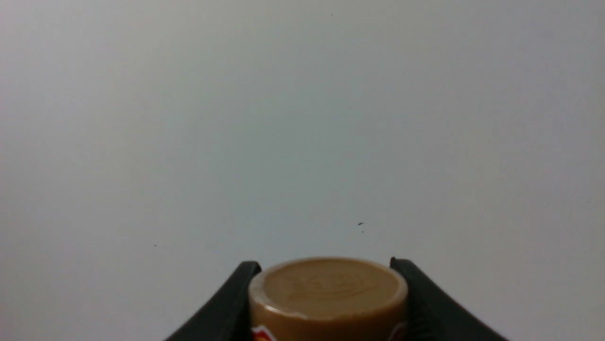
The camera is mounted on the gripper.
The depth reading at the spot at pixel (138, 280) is 0.535 metres.
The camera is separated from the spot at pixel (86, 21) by 0.479 metres.
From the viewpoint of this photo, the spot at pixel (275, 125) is 0.424 metres away.
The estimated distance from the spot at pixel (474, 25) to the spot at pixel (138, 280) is 0.466 metres.
